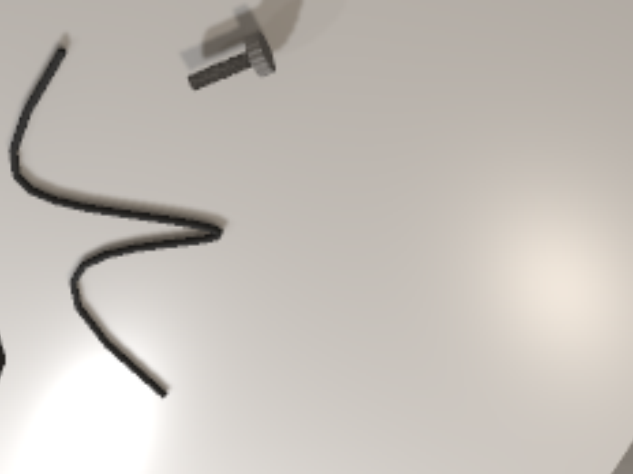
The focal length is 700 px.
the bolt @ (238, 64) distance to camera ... 0.31m.
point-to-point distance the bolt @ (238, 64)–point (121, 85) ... 0.06m.
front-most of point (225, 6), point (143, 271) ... Point (225, 6).
